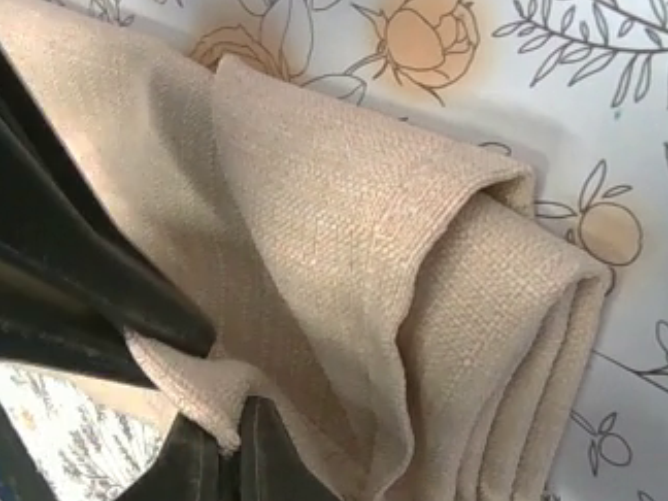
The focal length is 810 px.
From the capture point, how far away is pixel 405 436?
0.445 ft

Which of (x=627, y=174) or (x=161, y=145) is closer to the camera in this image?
(x=627, y=174)

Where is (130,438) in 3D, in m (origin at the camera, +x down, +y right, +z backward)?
(0.065, -0.070, -0.270)

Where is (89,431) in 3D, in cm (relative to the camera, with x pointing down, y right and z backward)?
(6.8, -9.2, -29.4)

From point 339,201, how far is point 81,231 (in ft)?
0.14

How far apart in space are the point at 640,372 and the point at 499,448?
0.03m

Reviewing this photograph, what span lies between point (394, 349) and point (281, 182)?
0.118ft

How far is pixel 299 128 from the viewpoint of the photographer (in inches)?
5.69

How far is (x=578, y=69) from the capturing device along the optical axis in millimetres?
125

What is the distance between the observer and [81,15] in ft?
0.66

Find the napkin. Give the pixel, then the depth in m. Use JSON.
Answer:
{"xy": [407, 285], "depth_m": 0.125}

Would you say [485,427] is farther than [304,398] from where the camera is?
No

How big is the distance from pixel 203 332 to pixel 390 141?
4.8cm

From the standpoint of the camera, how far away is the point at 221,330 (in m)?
0.17

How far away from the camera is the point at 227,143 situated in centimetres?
15.2

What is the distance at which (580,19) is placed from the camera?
12.3 cm

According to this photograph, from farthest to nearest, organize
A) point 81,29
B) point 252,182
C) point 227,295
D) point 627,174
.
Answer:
point 81,29 → point 227,295 → point 252,182 → point 627,174

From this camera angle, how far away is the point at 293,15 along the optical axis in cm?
16.3
